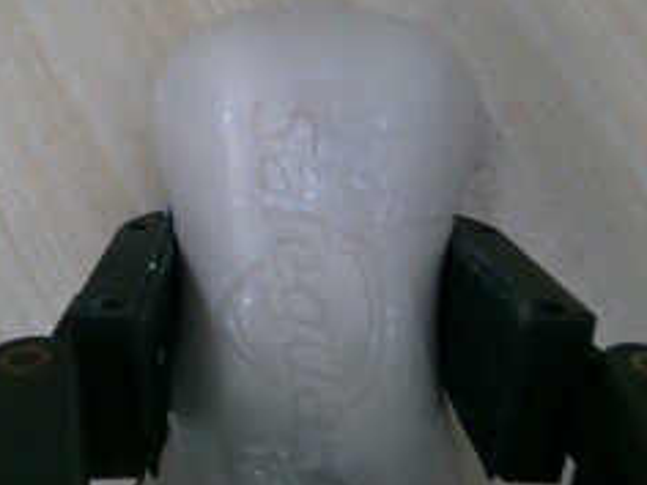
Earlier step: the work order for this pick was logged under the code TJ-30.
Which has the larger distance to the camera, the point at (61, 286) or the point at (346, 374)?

The point at (61, 286)

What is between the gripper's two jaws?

A whitish bar of soap with raised or engraved lettering is between the dark jaws.

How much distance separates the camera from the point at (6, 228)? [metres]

0.105 m

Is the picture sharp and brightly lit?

No, it looks rather soft and grainy, with dim, muted lighting.

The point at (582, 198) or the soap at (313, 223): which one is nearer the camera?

The soap at (313, 223)

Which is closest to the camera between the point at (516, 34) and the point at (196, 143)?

The point at (196, 143)

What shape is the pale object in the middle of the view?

It has a rounded, flared end and narrows inward at the waist.

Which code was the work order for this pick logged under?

The work order was logged under TJ-30.

